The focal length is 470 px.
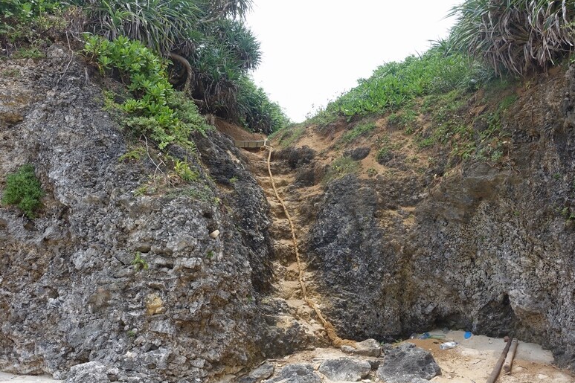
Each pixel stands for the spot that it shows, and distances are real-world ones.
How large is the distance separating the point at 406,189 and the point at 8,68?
737 centimetres

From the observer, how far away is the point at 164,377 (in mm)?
5953

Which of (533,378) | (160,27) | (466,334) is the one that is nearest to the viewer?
(533,378)

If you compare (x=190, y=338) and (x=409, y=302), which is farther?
(x=409, y=302)

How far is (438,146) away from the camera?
8.88 m

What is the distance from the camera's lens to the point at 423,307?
8109mm

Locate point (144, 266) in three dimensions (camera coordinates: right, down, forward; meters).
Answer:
(-2.01, 1.06, 6.51)

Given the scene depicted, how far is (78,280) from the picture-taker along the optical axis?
6.68 metres

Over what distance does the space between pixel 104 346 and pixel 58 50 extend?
5267 mm

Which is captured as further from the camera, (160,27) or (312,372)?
(160,27)

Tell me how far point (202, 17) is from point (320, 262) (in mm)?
6617

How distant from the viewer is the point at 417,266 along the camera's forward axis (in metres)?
8.18

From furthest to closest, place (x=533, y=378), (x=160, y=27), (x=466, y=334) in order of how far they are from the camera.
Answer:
(x=160, y=27)
(x=466, y=334)
(x=533, y=378)

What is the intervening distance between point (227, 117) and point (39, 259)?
20.8 ft

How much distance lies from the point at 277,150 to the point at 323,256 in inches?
142

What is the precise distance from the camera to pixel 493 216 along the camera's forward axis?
7723 mm

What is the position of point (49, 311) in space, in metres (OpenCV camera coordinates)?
(-3.43, 1.73, 6.58)

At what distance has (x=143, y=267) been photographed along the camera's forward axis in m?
6.52

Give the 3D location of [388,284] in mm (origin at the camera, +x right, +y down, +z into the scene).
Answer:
(1749, 1616, 8226)

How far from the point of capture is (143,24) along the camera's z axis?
8.90m

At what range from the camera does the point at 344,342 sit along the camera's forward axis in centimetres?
768

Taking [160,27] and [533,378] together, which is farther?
[160,27]

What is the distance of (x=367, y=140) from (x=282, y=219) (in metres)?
2.51
